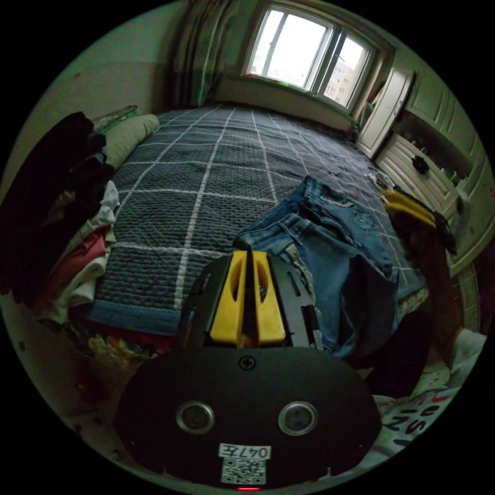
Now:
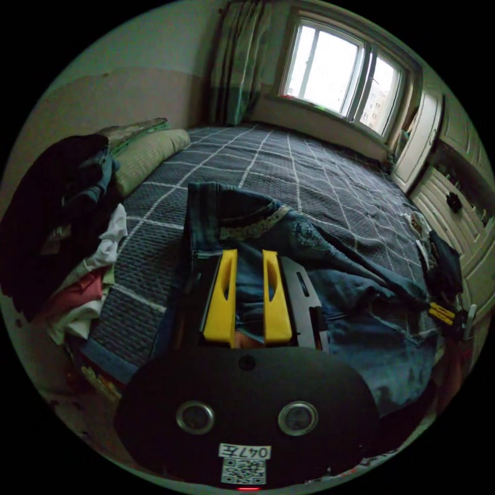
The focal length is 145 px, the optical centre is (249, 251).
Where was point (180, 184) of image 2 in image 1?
[159, 160]
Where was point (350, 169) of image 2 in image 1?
[314, 138]
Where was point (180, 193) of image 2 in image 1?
[160, 166]
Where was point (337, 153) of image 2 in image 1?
[301, 125]
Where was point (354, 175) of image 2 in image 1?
[318, 143]
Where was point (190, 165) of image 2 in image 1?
[164, 144]
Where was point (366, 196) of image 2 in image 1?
[330, 160]
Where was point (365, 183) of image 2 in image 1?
[329, 149]
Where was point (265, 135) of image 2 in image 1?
[230, 113]
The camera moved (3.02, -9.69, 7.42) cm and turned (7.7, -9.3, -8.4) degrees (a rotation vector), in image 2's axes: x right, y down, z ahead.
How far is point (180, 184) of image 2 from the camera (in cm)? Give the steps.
Same point in image 1: (159, 160)
Lens distortion: too large to triangulate
Depth: about 48.5 cm
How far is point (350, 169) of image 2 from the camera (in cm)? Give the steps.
Same point in image 1: (314, 138)
Lens distortion: too large to triangulate
Depth: about 116.0 cm
